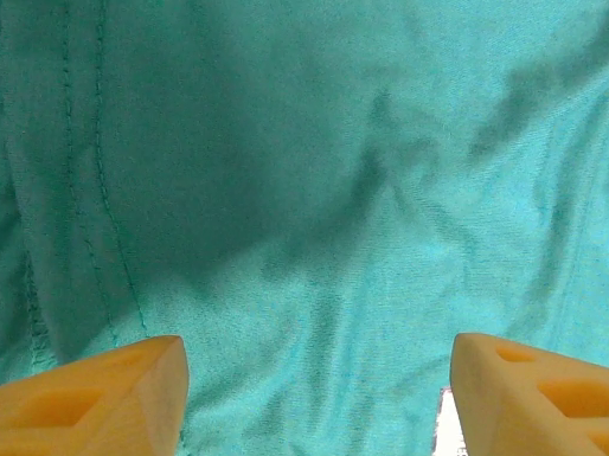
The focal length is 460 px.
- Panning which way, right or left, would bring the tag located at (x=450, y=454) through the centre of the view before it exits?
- right
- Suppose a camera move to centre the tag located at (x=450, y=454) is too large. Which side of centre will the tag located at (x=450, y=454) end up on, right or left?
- left
